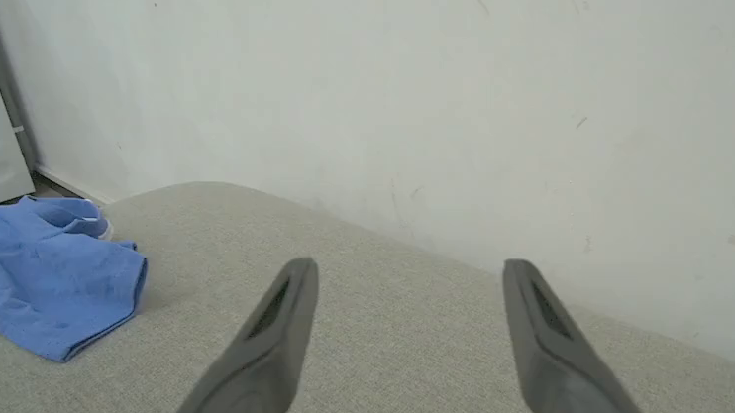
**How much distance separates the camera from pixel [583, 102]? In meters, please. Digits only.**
0.447

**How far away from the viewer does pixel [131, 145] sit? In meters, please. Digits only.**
1.165

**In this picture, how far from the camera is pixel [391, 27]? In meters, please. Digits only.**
0.566

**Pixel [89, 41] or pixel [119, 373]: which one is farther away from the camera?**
pixel [89, 41]

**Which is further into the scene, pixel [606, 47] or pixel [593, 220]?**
pixel [593, 220]

